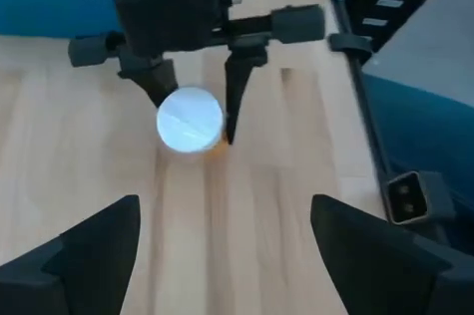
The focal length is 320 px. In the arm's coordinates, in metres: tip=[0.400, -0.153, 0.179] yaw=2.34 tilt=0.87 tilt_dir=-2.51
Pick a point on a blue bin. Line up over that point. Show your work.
Blue bin: at (70, 12)
Spot straight below the gripper: (175, 282)
Offset right in the picture: about -0.121 m
Offset up in the picture: about 0.248 m
Picture right, in the arm's axes = (cos(yaw), sin(yaw)) = (cos(2.34), sin(2.34)) = (-0.696, 0.718)
Picture up, in the arm's axes = (-sin(yaw), cos(yaw)) = (-0.718, -0.696)
Move = offset right * picture right + offset up * picture up = -0.121 * (-0.696, 0.718) + 0.248 * (-0.718, -0.696) = (-0.094, -0.259) m
New position = tip + move = (0.400, -0.153) + (-0.094, -0.259) = (0.306, -0.412) m
Length of the move = sqrt((-0.094)^2 + (-0.259)^2) = 0.276 m
Lined up before moving (within 0.02 m)? 0.276 >= 0.02, so no
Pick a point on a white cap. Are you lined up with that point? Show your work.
White cap: at (190, 118)
Spot straight below the gripper: (175, 282)
Offset right in the picture: about -0.003 m
Offset up in the picture: about 0.092 m
Picture right, in the arm's axes = (cos(yaw), sin(yaw)) = (cos(2.34), sin(2.34)) = (-0.696, 0.718)
Picture up, in the arm's axes = (-sin(yaw), cos(yaw)) = (-0.718, -0.696)
Move = offset right * picture right + offset up * picture up = -0.003 * (-0.696, 0.718) + 0.092 * (-0.718, -0.696) = (-0.064, -0.066) m
New position = tip + move = (0.400, -0.153) + (-0.064, -0.066) = (0.336, -0.219) m
Length of the move = sqrt((-0.064)^2 + (-0.066)^2) = 0.092 m
Lined up (within 0.02 m)? 0.092 >= 0.02, so no
